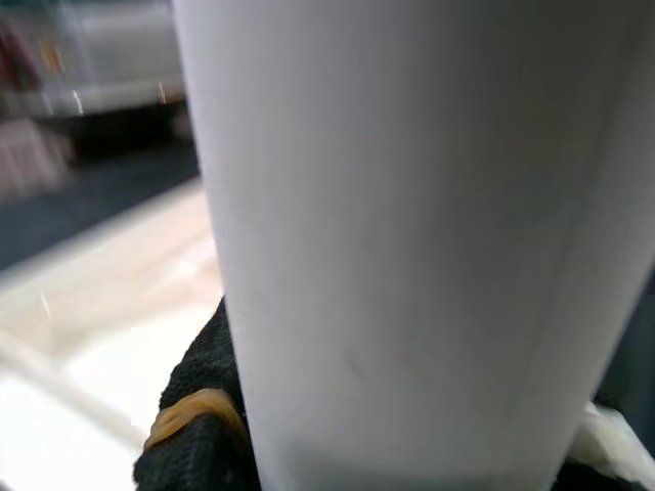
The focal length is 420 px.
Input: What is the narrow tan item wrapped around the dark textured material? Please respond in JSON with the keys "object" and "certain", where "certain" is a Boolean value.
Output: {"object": "a tan band resembling a rubber band", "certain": false}
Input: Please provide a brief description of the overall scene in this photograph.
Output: A smooth, pale grey surface that narrows towards the bottom fills most of the view at very close range. Dark textured material with a tan band around it is visible at the lower left, and a whitish piece of material appears at the lower right. The background on the left is blurred, with a bright pale surface below and darker areas above.
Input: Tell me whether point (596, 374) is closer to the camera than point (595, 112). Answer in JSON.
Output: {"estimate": false}
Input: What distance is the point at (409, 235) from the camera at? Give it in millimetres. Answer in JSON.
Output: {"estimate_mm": 42}
